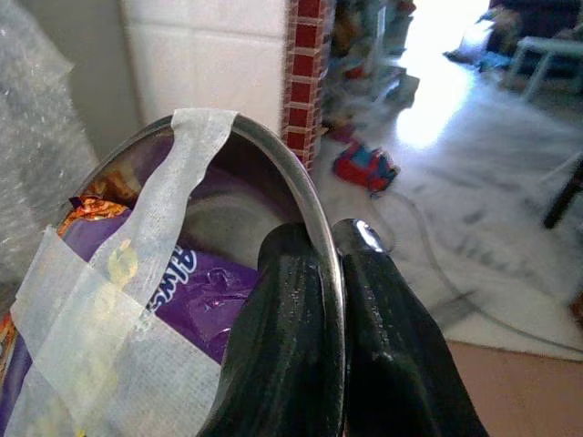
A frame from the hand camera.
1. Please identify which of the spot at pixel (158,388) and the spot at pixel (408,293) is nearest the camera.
spot at pixel (408,293)
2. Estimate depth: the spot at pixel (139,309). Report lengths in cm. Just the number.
11
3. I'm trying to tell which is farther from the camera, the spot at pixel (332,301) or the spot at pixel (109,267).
spot at pixel (109,267)
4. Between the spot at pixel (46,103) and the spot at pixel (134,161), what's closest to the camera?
spot at pixel (134,161)
